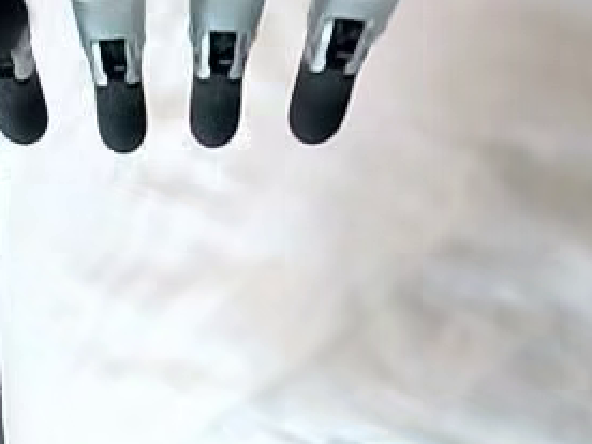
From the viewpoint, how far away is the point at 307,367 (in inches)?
13.54

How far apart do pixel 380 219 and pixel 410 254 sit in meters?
0.019

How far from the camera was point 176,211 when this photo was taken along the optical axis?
0.397 m

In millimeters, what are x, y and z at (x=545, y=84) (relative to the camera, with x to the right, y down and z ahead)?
(87, -49, 280)

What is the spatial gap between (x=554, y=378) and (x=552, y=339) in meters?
0.021

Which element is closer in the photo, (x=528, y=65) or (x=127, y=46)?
(x=127, y=46)

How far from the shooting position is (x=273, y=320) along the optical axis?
346 mm

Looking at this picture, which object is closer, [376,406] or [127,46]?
[127,46]

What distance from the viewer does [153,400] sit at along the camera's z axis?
0.451 metres

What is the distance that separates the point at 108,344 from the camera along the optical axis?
499 mm

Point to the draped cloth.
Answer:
(427,262)

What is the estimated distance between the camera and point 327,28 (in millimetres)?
150

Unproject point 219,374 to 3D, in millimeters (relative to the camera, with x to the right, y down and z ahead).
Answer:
(-42, 87, 382)

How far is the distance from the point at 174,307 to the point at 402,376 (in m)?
0.141

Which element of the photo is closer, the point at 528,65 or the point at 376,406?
the point at 528,65

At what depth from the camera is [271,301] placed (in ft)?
1.133

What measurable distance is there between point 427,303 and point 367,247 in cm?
3.5

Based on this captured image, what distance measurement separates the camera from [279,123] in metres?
0.335
